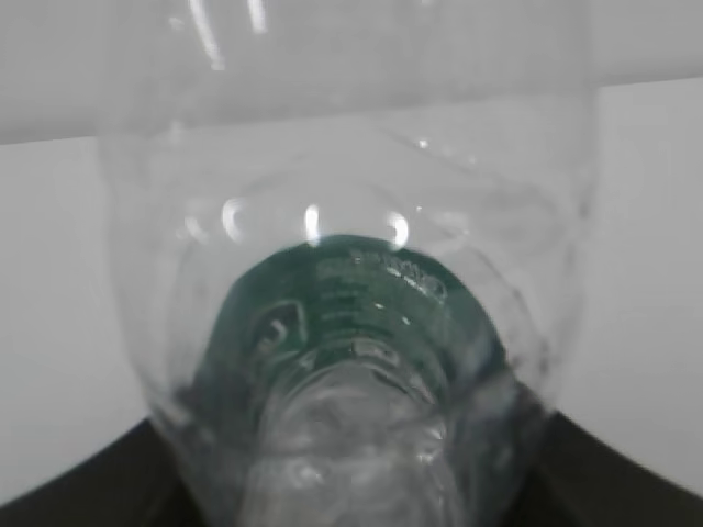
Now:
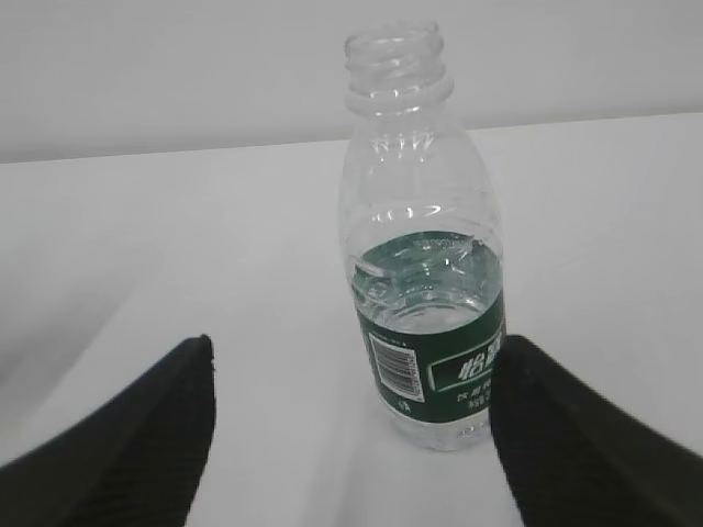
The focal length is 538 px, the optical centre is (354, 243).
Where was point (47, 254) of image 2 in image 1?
out of view
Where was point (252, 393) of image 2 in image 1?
out of view
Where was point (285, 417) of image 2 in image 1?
out of view
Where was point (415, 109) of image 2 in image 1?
out of view
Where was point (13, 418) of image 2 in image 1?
out of view
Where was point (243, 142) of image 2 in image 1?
[81, 132]
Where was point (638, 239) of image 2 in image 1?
[654, 271]
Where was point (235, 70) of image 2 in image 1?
[55, 29]
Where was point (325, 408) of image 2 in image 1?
out of view
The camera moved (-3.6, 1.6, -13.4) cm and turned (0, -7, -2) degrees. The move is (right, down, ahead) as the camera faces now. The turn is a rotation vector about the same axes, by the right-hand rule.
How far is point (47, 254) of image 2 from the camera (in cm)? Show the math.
Same point in image 1: out of view, so can't triangulate
Estimated depth ≈ 43.2 cm
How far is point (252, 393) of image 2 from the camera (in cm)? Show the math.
Same point in image 1: out of view, so can't triangulate
Estimated depth ≈ 27.1 cm
